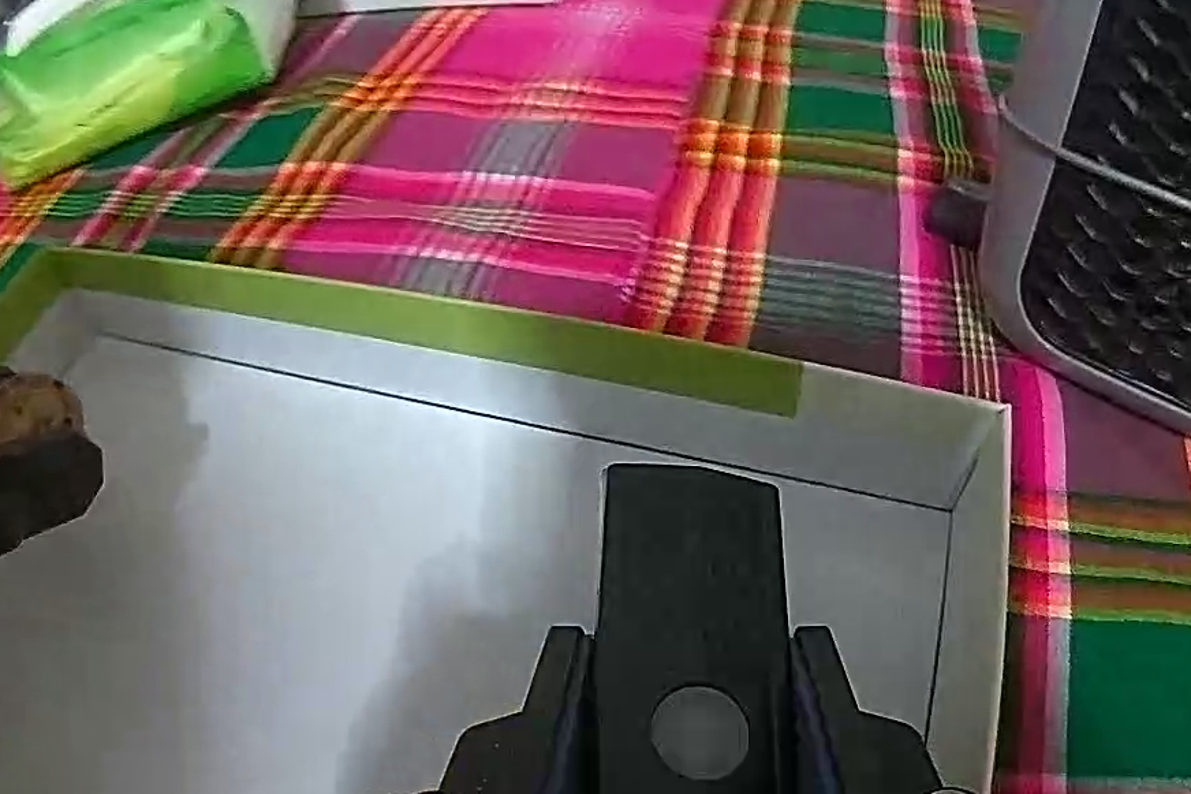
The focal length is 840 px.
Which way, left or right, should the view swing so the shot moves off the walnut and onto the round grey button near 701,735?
right
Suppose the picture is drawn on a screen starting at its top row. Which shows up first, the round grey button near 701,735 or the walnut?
the walnut
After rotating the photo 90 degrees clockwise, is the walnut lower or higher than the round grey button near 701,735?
higher
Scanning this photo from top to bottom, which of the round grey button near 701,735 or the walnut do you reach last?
the round grey button
